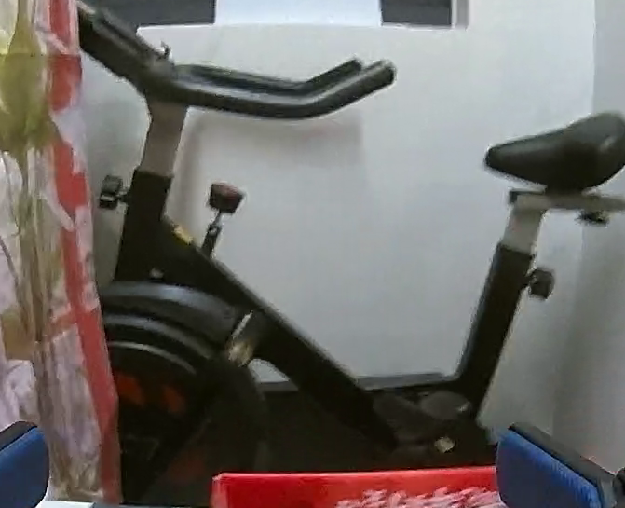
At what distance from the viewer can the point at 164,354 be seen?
1.081 meters

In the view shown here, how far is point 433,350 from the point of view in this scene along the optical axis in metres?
1.411

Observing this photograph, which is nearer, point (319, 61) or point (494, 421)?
point (319, 61)

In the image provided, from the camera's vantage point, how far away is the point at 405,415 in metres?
0.939

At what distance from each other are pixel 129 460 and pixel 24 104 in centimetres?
67.1

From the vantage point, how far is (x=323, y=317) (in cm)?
138.8

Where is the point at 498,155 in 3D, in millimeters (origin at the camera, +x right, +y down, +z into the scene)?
(289, -153, 1049)

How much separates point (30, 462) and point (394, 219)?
4.088 feet

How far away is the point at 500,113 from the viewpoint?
1.304 meters

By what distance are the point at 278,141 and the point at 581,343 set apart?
0.744 metres

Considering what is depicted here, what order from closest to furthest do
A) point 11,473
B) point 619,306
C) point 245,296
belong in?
1. point 11,473
2. point 245,296
3. point 619,306

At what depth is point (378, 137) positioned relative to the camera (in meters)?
1.308

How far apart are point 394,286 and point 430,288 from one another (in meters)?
0.074

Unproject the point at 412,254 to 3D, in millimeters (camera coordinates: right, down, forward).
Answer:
(195, 0, 1362)

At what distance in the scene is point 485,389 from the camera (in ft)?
3.744

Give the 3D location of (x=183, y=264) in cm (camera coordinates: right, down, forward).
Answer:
(-19.9, 1.6, 106.9)

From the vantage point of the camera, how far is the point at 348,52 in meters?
1.270

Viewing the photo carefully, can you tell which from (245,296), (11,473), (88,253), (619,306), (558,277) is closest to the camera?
(11,473)

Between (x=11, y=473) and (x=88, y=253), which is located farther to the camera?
(x=88, y=253)

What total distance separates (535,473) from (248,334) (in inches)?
38.53

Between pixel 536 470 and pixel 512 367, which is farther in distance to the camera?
pixel 512 367

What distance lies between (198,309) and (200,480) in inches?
12.34

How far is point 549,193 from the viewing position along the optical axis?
1.060 metres
